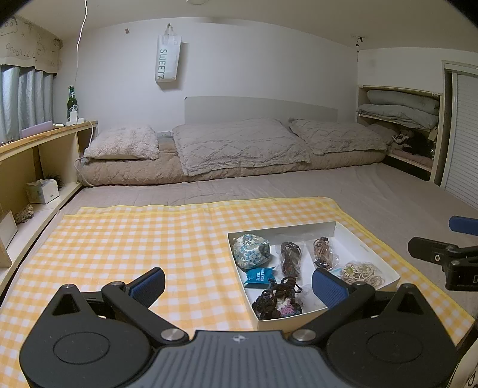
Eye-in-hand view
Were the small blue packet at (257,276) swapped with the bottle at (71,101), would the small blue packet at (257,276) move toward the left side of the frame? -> yes
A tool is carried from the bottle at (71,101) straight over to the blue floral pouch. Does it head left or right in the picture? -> right
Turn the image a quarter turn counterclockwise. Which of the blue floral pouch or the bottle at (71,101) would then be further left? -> the bottle
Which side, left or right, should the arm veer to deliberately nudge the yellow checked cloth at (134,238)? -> left
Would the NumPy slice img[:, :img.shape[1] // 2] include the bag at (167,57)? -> yes
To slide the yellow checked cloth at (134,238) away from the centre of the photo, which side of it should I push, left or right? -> right
